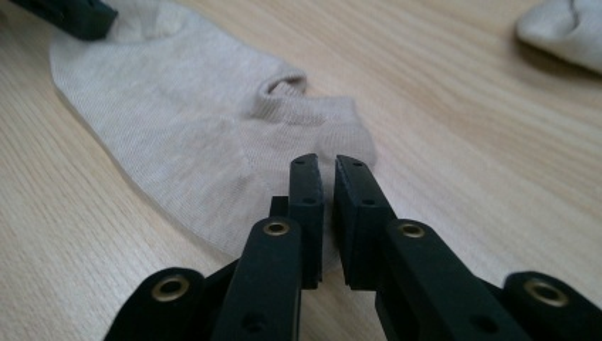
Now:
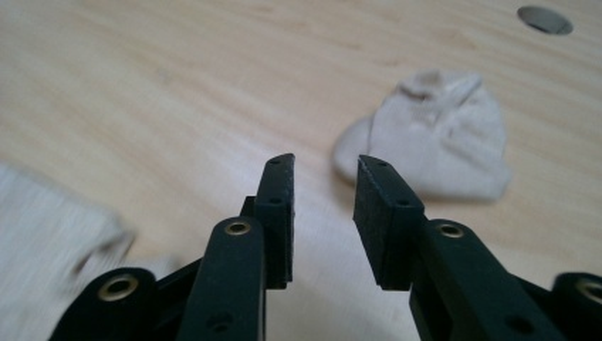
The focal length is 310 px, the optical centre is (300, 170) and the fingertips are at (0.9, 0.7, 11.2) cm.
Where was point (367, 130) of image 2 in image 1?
[565, 3]
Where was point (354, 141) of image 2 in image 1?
[551, 12]
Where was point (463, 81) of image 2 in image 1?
out of view
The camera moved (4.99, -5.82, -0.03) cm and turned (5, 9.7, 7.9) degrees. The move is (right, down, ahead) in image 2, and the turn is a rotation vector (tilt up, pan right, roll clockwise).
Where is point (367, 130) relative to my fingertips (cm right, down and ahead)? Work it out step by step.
Same point in image 1: (565, 3)
Lens distortion: small
With the camera's turn undone = (565, 3) rotated by (-5, -9.7, -7.9) degrees = (458, 26)
Shift in y = 26 - 130 = -104 px
Pixels from centre = 26 - 170 = -144 px
Depth = (focal length · move down - pixels from centre · move ahead) / shift = (310 · (-5.82) - (-144) · (-0.03)) / (-104) = (-1804.2 - 4.32) / (-104) = -1808.52 / (-104) = 17.4 cm
Right of the camera = (x - centre x) · depth / focal length = (367 - 300) · 17.4 / 310 = 3.8 cm
Down from the camera = (y - centre y) · depth / focal length = (130 - 170) · 17.4 / 310 = -2.2 cm
Offset = (right, down, depth) - fingertips = (3.8, -2.2, 17.4) - (0.9, 0.7, 11.2) = (2.9, -2.9, 6.2) cm
Would the fingertips close on that exact spot? no
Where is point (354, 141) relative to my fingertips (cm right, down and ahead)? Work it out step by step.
Same point in image 1: (551, 12)
Lens distortion: small
With the camera's turn undone = (551, 12) rotated by (-5, -9.7, -7.9) degrees = (448, 34)
Shift in y = 34 - 141 = -107 px
Pixels from centre = 34 - 170 = -136 px
Depth = (focal length · move down - pixels from centre · move ahead) / shift = (310 · (-5.82) - (-136) · (-0.03)) / (-107) = (-1804.2 - 4.08) / (-107) = -1808.28 / (-107) = 16.9 cm
Right of the camera = (x - centre x) · depth / focal length = (354 - 300) · 16.9 / 310 = 2.9 cm
Down from the camera = (y - centre y) · depth / focal length = (141 - 170) · 16.9 / 310 = -1.6 cm
Offset = (right, down, depth) - fingertips = (2.9, -1.6, 16.9) - (0.9, 0.7, 11.2) = (2.0, -2.3, 5.7) cm
Would the fingertips close on that exact spot? no
